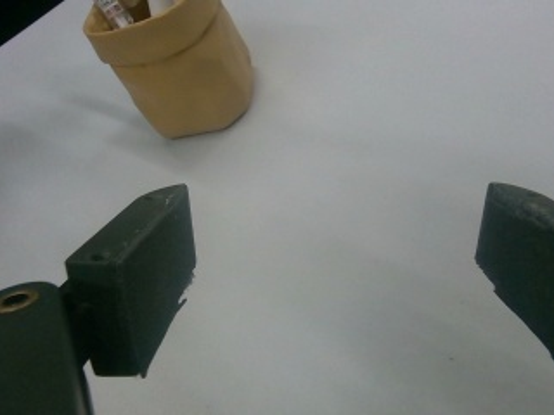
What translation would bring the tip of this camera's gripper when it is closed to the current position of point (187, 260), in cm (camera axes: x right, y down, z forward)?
(-4.0, 0.6, -1.7)

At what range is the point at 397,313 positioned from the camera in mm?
144

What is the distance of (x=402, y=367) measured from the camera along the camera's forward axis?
0.435 feet

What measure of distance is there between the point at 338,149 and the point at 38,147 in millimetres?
228

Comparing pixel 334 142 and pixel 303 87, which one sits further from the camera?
pixel 303 87

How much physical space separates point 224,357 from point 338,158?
0.111 m

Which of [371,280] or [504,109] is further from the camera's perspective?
[504,109]

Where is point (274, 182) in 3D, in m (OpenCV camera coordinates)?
(-0.001, -0.013, 0.202)

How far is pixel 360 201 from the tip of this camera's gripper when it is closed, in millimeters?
71

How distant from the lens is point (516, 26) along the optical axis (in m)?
0.213

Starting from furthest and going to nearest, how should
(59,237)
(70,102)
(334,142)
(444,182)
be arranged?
(70,102), (59,237), (334,142), (444,182)

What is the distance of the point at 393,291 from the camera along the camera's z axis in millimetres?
149

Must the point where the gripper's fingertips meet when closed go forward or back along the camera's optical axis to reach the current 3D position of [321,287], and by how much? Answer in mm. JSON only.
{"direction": "forward", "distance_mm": 49}

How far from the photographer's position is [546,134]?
0.167 metres

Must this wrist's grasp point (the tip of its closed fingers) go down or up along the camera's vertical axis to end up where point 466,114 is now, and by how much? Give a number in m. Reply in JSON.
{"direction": "up", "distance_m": 0.055}

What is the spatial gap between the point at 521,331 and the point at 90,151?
0.889 feet

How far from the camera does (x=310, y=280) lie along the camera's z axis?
16.3cm

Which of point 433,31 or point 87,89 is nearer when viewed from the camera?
point 433,31

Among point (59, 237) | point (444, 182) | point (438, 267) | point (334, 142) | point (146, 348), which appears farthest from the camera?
point (59, 237)

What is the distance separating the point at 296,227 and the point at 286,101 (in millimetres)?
95

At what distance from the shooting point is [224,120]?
0.231 meters

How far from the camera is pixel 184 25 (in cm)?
18.6

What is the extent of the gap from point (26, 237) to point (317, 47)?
22.2cm

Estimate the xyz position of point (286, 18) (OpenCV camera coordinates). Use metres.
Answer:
(0.008, -0.149, 0.296)

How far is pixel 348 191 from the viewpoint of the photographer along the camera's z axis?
184 millimetres

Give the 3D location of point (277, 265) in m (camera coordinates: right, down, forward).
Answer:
(0.001, 0.027, 0.173)

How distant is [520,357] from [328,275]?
77mm
